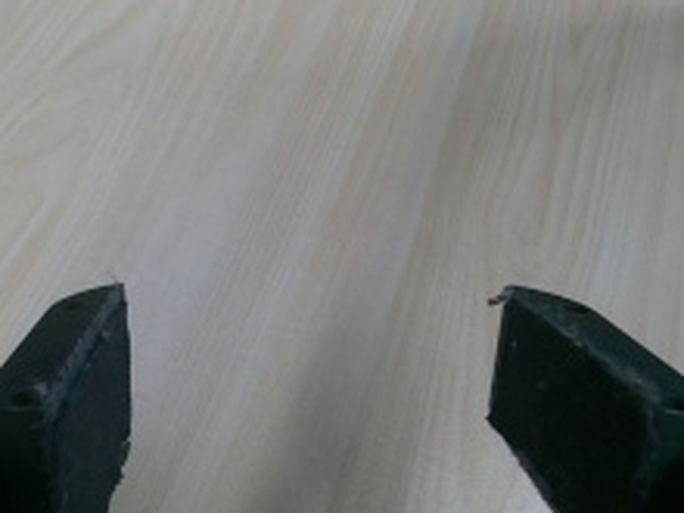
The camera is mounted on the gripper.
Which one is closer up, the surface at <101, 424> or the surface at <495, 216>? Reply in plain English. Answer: The surface at <101, 424> is closest.
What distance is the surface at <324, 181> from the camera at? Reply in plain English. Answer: It's about 239 mm away.
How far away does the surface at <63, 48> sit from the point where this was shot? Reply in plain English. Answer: The surface at <63, 48> sits about 268 mm away.
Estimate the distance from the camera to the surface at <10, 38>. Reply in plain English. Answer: Around 269 mm.
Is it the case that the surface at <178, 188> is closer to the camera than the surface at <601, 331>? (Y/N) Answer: N
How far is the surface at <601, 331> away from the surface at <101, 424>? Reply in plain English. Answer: ~66 mm
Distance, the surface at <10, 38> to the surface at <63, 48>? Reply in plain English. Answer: roughly 24 mm
